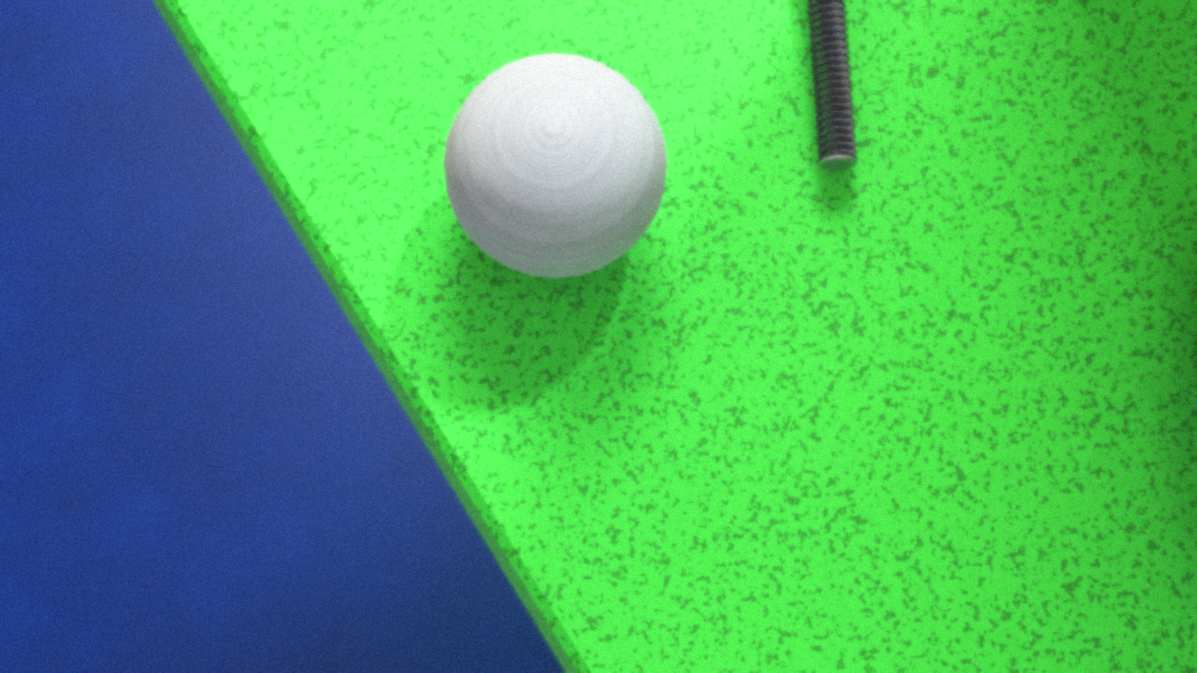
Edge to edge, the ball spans 0.042 m.
